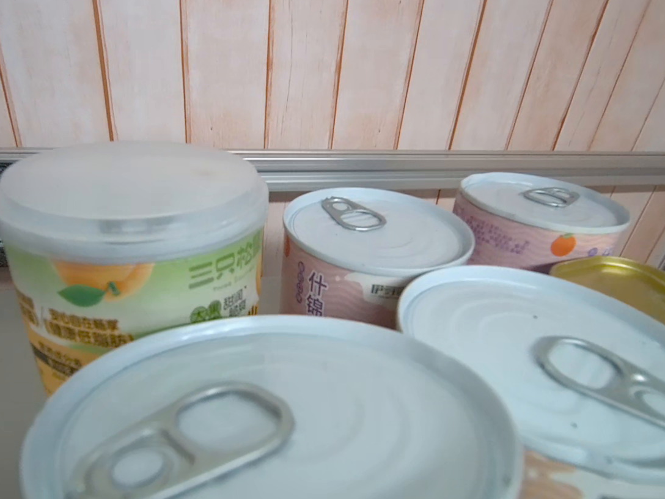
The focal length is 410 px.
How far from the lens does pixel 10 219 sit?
87 millimetres

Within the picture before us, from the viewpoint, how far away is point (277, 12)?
366mm

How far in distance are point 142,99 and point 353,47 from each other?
0.196 m

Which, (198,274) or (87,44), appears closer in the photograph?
(198,274)

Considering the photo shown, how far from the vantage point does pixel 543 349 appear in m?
0.110

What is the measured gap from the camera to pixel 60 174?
0.348ft

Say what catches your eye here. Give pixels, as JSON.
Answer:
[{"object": "pale blue can", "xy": [273, 485]}]

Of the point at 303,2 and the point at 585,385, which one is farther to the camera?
the point at 303,2

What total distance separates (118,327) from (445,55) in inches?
16.80

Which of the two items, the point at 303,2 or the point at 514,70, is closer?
the point at 303,2

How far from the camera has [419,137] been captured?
0.465 metres

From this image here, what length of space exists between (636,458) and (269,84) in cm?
36.9

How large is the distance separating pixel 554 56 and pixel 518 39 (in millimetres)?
51

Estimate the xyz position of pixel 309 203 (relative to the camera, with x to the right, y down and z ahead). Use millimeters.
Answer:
(-12, -18, 189)

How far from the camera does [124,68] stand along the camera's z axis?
1.095 feet

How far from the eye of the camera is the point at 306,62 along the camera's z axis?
391 millimetres

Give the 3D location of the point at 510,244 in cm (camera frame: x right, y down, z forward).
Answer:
(7.8, -0.1, 20.0)

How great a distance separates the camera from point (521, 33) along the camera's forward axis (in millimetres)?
460
